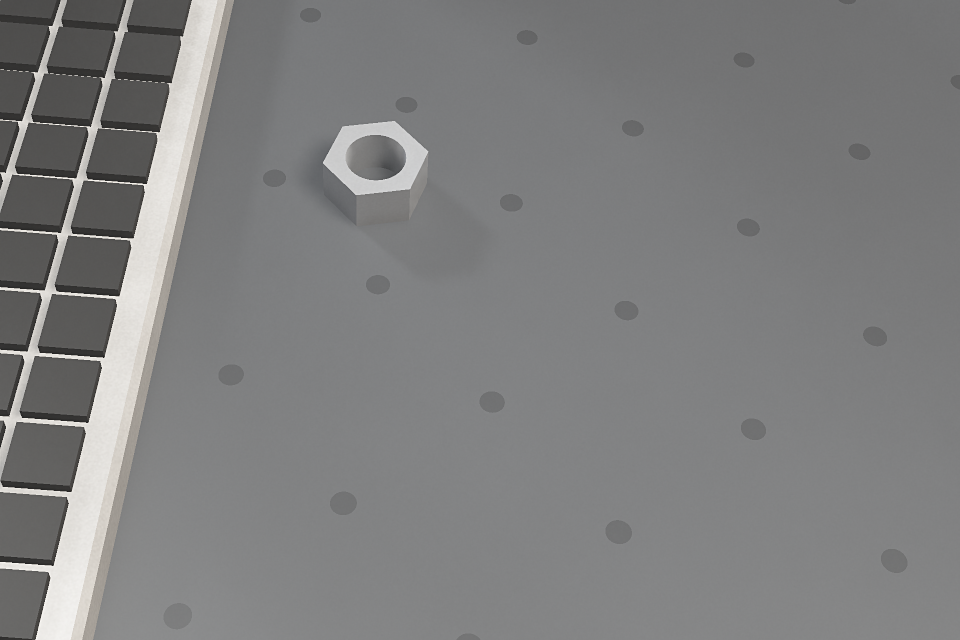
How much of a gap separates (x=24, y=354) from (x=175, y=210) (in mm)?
58

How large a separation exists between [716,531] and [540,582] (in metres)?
0.05

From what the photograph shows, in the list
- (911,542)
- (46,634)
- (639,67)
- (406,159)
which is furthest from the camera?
(639,67)

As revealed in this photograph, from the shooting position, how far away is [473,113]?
0.45m

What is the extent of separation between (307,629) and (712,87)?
8.36 inches

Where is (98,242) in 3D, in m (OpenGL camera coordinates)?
(-0.099, 0.020, -0.390)

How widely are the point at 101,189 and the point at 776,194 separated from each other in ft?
0.62

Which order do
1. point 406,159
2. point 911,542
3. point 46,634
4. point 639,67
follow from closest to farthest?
1. point 46,634
2. point 911,542
3. point 406,159
4. point 639,67

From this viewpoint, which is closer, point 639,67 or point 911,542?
point 911,542

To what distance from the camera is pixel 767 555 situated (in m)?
0.37

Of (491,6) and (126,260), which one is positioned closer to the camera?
(126,260)

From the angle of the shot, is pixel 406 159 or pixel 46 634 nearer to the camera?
pixel 46 634

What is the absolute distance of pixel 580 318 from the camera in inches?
16.01

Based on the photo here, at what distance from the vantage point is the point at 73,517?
34.7 cm

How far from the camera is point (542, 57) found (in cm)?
46.4

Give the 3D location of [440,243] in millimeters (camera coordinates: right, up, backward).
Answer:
(-11, 21, -419)

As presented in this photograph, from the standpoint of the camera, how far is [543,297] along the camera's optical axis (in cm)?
41.0

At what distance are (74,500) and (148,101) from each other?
0.12m

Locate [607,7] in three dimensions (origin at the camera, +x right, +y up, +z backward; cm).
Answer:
(4.0, 9.9, -47.9)

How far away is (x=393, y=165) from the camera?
16.97 inches

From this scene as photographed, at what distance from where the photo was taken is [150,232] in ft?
1.30

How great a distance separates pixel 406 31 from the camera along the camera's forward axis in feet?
1.53

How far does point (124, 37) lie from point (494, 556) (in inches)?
7.41
